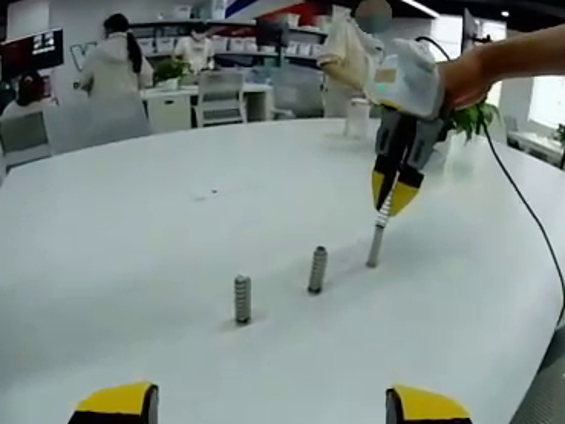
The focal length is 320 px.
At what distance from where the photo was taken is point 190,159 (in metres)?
0.814

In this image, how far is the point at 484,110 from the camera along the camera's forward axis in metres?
0.787

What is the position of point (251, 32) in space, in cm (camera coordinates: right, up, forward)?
(-52.8, 320.3, 512.8)

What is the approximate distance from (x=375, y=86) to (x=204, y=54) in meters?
4.414

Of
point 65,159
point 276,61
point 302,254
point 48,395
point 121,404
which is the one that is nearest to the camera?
point 121,404

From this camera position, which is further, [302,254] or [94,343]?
[302,254]

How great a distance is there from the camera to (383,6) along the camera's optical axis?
60.24 inches

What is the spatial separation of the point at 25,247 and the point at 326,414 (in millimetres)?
509

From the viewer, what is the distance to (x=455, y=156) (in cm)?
108.7

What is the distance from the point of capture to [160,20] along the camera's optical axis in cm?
439.9

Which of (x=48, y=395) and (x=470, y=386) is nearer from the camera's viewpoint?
(x=48, y=395)

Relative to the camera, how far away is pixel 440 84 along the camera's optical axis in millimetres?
293

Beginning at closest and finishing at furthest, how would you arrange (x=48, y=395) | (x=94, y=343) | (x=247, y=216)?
(x=48, y=395)
(x=94, y=343)
(x=247, y=216)

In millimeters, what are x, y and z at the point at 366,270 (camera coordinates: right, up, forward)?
(111, -75, 412)

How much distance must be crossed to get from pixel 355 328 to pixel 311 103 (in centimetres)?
314.7

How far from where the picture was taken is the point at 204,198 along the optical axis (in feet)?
1.947

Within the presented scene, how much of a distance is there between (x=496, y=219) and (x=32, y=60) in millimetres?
3412

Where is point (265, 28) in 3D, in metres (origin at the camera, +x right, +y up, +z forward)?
(-0.209, 2.395, 3.724)

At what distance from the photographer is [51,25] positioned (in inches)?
145.50

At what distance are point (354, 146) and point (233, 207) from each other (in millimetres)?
608

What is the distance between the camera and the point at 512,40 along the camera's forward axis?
276 millimetres

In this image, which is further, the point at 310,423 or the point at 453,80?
the point at 453,80

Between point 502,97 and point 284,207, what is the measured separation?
5701 mm
